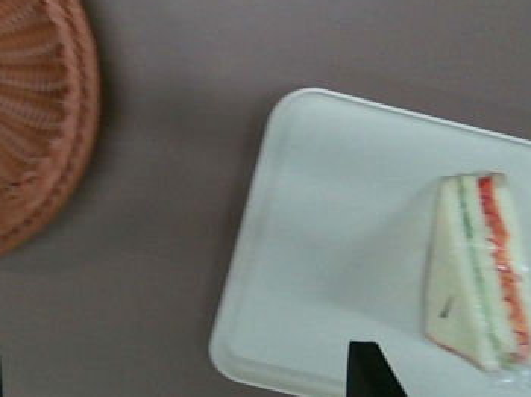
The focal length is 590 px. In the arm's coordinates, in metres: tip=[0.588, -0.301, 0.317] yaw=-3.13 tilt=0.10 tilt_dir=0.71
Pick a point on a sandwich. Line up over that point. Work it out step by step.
Sandwich: pixel (480, 273)
Spot straight below the gripper: (234, 135)
Error right in the picture ≈ 0.178 m
Error up in the picture ≈ -0.087 m
Picture right, in the arm's axes = (cos(yaw), sin(yaw)) = (cos(-3.13), sin(-3.13)) = (-1.000, -0.012)
Picture up, in the arm's axes = (-sin(yaw), cos(yaw)) = (0.012, -1.000)
Move = error right · picture right + error up · picture up = 0.178 · (-1.000, -0.012) + (-0.087) · (0.012, -1.000) = (-0.179, 0.085) m
Goal = tip + move = (0.588, -0.301) + (-0.179, 0.085) = (0.409, -0.216) m
Length of the move = √((-0.179)² + 0.085²) = 0.198 m
Lined up already (within 0.02 m)? 0.198 ≥ 0.02, so no
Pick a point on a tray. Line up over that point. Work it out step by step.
Tray: pixel (340, 243)
Spot straight below the gripper: (234, 135)
Error right in the picture ≈ 0.088 m
Error up in the picture ≈ -0.090 m
Picture right, in the arm's axes = (cos(yaw), sin(yaw)) = (cos(-3.13), sin(-3.13)) = (-1.000, -0.012)
Picture up, in the arm's axes = (-sin(yaw), cos(yaw)) = (0.012, -1.000)
Move = error right · picture right + error up · picture up = 0.088 · (-1.000, -0.012) + (-0.090) · (0.012, -1.000) = (-0.089, 0.089) m
Goal = tip + move = (0.588, -0.301) + (-0.089, 0.089) = (0.499, -0.212) m
Length of the move = √((-0.089)² + 0.089²) = 0.126 m
Lined up already (within 0.02 m)? 0.126 ≥ 0.02, so no
